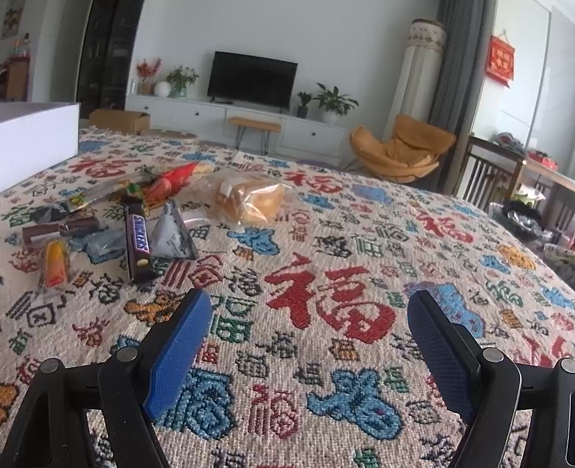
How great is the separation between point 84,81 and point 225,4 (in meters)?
1.805

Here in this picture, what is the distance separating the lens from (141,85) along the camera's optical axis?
2.627m

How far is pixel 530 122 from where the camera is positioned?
75.36 inches

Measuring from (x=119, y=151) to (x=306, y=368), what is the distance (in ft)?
1.795

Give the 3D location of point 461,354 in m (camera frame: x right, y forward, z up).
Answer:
(0.047, 0.068, -0.034)

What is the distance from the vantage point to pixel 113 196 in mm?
349

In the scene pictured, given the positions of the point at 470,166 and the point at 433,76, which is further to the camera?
the point at 433,76

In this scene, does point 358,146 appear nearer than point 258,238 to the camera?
No

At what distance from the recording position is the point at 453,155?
217.0 centimetres

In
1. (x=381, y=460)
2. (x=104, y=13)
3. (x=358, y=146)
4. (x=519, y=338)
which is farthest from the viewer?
(x=104, y=13)

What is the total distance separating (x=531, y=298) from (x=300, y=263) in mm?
328

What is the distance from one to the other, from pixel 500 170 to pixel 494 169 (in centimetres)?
7.7

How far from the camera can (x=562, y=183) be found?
1396 mm

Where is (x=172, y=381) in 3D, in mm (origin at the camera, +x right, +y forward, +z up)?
(-33, 73, -42)

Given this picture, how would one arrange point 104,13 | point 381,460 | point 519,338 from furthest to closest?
point 104,13 > point 519,338 > point 381,460

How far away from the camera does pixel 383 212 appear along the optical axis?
48.3cm

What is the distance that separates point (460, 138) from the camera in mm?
2095

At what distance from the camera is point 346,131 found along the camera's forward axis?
2.700m

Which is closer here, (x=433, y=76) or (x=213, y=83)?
(x=433, y=76)

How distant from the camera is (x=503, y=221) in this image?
2.284ft

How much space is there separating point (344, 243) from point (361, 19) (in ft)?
9.748

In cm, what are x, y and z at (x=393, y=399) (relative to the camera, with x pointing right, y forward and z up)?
(6.9, 16.9, -11.2)

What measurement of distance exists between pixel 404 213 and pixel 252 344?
15.78 inches
